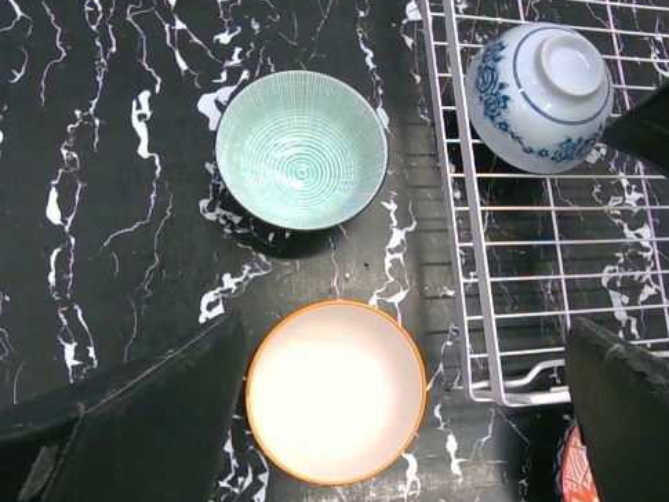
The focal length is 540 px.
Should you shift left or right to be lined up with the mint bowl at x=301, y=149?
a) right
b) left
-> b
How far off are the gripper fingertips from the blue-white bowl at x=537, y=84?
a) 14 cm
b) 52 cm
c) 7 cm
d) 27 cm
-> d
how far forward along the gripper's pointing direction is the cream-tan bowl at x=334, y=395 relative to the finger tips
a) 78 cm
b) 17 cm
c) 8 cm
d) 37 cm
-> c
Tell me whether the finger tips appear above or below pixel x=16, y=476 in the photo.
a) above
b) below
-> a
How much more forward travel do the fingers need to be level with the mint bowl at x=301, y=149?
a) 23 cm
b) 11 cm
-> a
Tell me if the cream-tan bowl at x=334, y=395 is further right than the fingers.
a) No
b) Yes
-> a
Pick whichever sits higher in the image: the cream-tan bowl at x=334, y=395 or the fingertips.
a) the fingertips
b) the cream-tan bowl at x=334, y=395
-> a
